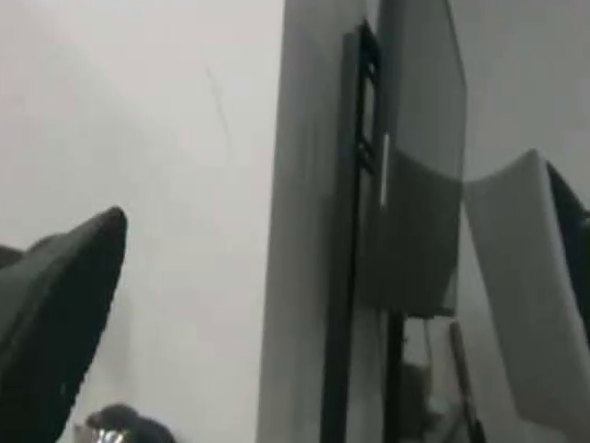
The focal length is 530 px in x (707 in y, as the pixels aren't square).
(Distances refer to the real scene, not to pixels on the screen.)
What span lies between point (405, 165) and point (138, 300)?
1.722 ft

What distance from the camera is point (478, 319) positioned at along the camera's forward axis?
8.811ft

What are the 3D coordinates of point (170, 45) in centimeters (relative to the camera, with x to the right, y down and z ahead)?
(-23.8, -25.6, 102.6)

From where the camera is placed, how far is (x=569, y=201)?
157.6cm

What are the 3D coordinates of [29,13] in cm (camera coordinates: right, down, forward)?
(-59.2, -34.9, 117.9)

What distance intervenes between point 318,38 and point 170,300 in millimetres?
495

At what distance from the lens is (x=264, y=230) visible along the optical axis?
91.5 cm

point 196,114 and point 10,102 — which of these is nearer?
point 196,114

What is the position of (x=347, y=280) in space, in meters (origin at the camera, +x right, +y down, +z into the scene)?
(0.105, 0.085, 1.005)

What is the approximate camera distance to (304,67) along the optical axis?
3.388ft

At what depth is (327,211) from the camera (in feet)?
3.778

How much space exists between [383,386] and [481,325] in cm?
142.4

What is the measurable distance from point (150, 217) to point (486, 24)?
7.975 ft

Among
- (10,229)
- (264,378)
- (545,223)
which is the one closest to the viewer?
(264,378)

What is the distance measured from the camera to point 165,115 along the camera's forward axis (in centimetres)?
101.5

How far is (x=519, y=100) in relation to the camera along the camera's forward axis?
274.7 cm

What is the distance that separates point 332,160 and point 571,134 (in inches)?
77.31

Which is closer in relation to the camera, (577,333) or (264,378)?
(264,378)

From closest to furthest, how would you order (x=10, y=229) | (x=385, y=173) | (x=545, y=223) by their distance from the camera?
(x=385, y=173) < (x=10, y=229) < (x=545, y=223)

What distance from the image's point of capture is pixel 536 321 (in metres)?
1.657

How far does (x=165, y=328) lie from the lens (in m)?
0.964

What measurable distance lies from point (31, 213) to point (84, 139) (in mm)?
174

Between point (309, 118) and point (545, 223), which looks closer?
point (309, 118)
